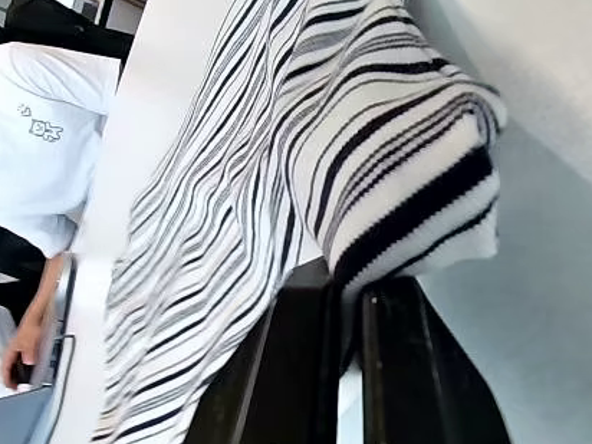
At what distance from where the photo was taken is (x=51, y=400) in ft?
1.951

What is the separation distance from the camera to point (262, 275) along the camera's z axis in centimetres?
17.7

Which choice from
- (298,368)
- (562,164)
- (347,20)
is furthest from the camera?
(347,20)

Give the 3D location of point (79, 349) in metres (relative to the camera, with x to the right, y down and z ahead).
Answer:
(-0.239, 0.145, 0.528)

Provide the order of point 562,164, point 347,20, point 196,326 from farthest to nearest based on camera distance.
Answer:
point 196,326
point 347,20
point 562,164

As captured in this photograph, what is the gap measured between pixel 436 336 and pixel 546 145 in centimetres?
5.6

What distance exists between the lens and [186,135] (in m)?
0.328

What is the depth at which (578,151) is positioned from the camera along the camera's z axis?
0.085 metres

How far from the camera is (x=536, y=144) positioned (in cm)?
9.3

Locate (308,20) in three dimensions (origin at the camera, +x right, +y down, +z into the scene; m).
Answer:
(0.006, -0.081, 0.182)

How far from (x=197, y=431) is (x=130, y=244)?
1.152 feet

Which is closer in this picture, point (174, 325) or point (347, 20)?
point (347, 20)

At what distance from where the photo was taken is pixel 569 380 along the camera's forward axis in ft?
0.255

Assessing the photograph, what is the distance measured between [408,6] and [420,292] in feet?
0.376

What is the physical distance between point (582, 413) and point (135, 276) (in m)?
0.326

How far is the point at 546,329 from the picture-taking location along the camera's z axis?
0.270 ft

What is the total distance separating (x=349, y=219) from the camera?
0.258 feet

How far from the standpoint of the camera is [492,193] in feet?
0.238

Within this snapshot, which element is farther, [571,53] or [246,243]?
[246,243]

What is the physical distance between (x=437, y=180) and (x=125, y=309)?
317 mm

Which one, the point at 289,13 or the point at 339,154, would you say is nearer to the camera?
the point at 339,154

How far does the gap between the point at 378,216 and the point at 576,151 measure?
48mm

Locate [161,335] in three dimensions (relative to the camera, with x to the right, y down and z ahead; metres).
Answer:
(-0.076, 0.066, 0.263)
